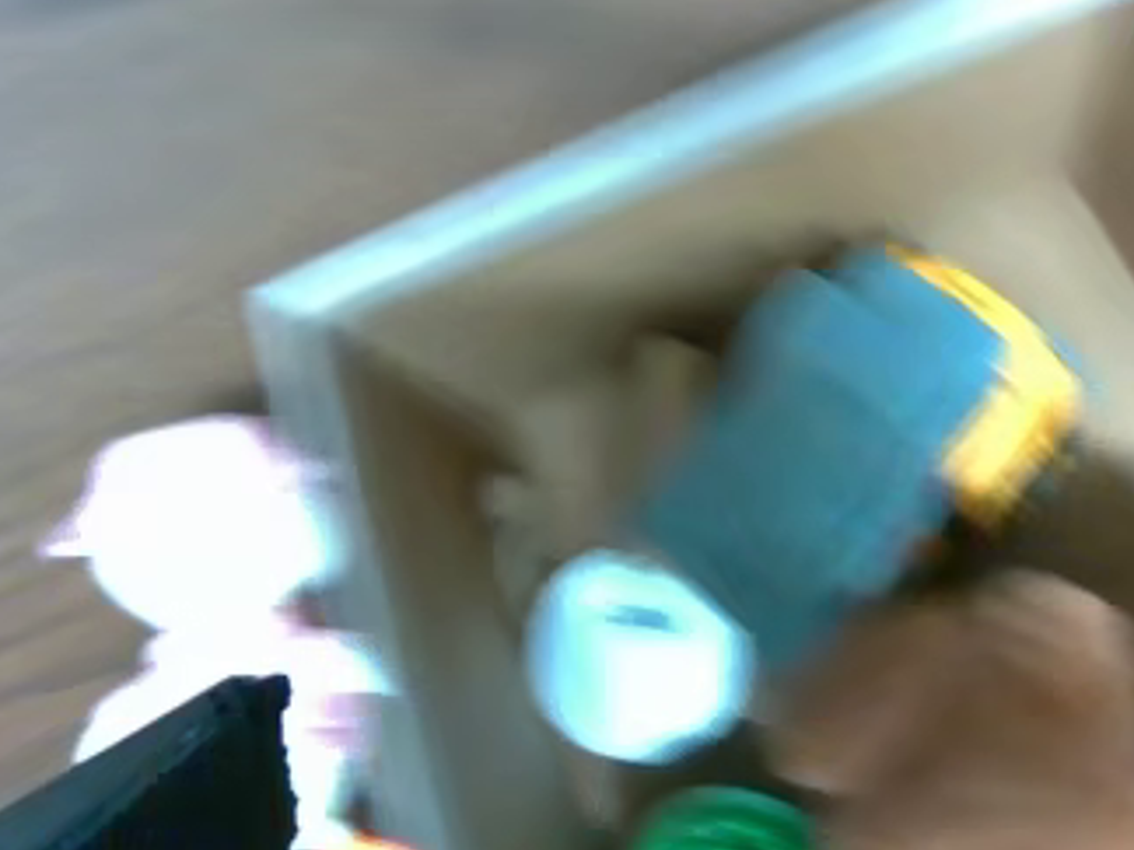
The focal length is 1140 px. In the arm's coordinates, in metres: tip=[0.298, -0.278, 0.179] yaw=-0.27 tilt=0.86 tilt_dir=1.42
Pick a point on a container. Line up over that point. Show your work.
Container: pixel (1034, 117)
Where the gripper would land: (810, 785)
Error right in the image ≈ 0.055 m
Error up in the image ≈ 0.150 m
Image right, in the arm's axes = (cos(yaw), sin(yaw)) = (cos(-0.27), sin(-0.27)) = (0.964, -0.267)
Image up, in the arm's axes = (-sin(yaw), cos(yaw)) = (0.267, 0.964)
Move = error right × image right + error up × image up = 0.055 × (0.964, -0.267) + 0.150 × (0.267, 0.964) = (0.093, 0.130) m
New position = tip + move = (0.298, -0.278) + (0.093, 0.130) = (0.391, -0.148) m
Distance to move = √(0.093² + 0.130²) = 0.160 m
Lined up before moving (within 0.02 m)? 0.160 ≥ 0.02, so no
